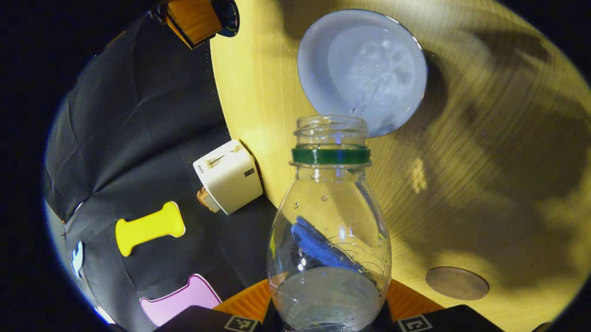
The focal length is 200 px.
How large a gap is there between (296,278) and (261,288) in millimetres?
45

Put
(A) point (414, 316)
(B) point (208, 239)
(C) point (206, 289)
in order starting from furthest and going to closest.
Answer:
(B) point (208, 239) > (C) point (206, 289) > (A) point (414, 316)

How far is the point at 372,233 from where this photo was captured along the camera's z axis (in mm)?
71

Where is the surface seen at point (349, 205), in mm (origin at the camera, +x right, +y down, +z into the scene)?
(22, 18, 73)

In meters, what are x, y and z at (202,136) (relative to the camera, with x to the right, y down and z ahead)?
(-0.337, -0.129, 0.630)

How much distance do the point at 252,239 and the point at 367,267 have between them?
0.47 m

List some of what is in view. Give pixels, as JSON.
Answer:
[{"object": "teacup", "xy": [363, 71]}, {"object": "clear plastic water bottle", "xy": [328, 237]}, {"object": "light wooden table", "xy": [510, 166]}, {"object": "small round brown coaster", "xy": [457, 283]}, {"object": "white toaster", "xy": [229, 177]}]

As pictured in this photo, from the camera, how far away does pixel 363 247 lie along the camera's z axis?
0.07 metres

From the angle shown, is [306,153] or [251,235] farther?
[251,235]

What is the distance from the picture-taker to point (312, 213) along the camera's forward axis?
74 millimetres

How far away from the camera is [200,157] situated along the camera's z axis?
1.986 ft

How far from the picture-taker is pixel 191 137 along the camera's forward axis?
607mm

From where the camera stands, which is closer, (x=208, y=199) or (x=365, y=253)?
(x=365, y=253)

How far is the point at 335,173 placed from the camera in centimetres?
7.7

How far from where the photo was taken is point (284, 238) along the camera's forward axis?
0.251 feet

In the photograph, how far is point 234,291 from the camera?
34.8cm

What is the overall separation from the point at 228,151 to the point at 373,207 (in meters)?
0.44

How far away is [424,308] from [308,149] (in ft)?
0.35
